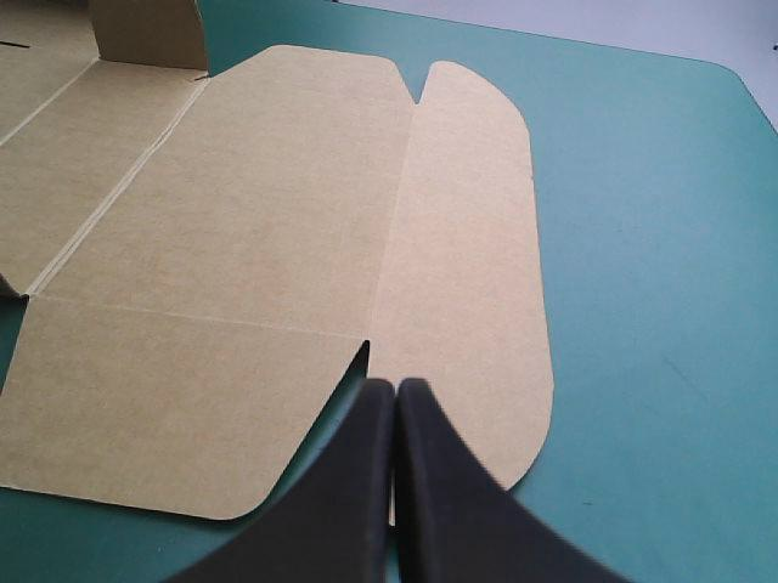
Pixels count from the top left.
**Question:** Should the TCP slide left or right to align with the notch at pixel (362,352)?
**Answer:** Left, judging by the image.

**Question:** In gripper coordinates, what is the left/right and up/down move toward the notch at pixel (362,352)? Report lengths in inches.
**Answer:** It's 0.6in left and 3.4in down.

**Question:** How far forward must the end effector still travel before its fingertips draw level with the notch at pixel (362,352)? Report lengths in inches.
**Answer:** It's 7.2in.

